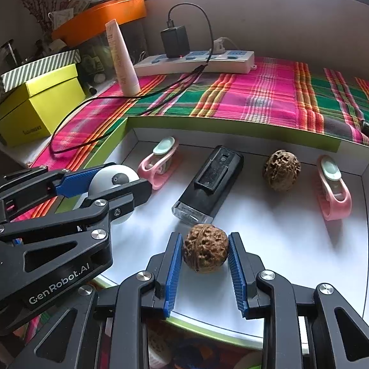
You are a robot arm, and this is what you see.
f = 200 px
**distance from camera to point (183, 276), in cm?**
around 12 cm

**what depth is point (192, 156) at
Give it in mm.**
around 181 mm

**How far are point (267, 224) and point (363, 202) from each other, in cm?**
around 9 cm

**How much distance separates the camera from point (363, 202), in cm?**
around 11 cm

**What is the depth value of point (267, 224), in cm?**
around 13 cm

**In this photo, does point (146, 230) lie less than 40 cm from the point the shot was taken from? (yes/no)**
yes

